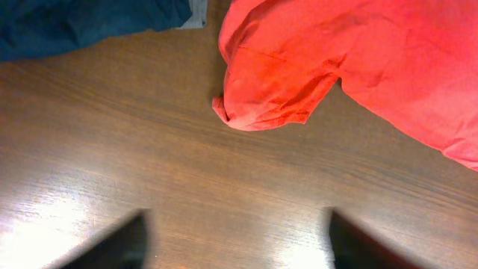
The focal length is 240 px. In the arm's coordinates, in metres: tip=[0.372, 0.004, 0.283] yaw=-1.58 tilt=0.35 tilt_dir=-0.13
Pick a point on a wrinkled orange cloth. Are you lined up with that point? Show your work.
Wrinkled orange cloth: pixel (396, 45)
Spot straight below the gripper: (231, 137)
Offset right in the image: about 0.258 m
Offset up in the image: about 0.146 m
Image right, in the arm's axes = (cos(yaw), sin(yaw)) = (cos(-1.58), sin(-1.58)) = (-0.009, -1.000)
Image up, in the arm's axes = (-sin(yaw), cos(yaw)) = (1.000, -0.009)
Move = offset right * image right + offset up * image up = 0.258 * (-0.009, -1.000) + 0.146 * (1.000, -0.009) = (0.144, -0.259) m
Goal = tip + move = (0.372, 0.004) + (0.144, -0.259) = (0.516, -0.255) m
Distance to move = sqrt(0.144^2 + (-0.259)^2) = 0.296 m
Lined up (within 0.02 m)? 0.296 >= 0.02, so no
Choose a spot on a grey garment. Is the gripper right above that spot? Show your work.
Grey garment: pixel (196, 22)
Spot straight below the gripper: (231, 137)
Offset right in the image: about -0.051 m
Offset up in the image: about 0.169 m
Image right, in the arm's axes = (cos(yaw), sin(yaw)) = (cos(-1.58), sin(-1.58)) = (-0.009, -1.000)
Image up, in the arm's axes = (-sin(yaw), cos(yaw)) = (1.000, -0.009)
Move = offset right * image right + offset up * image up = -0.051 * (-0.009, -1.000) + 0.169 * (1.000, -0.009) = (0.169, 0.049) m
Goal = tip + move = (0.372, 0.004) + (0.169, 0.049) = (0.541, 0.053) m
Distance to move = sqrt(0.169^2 + 0.049^2) = 0.176 m
Lined up (within 0.02 m)? 0.176 >= 0.02, so no
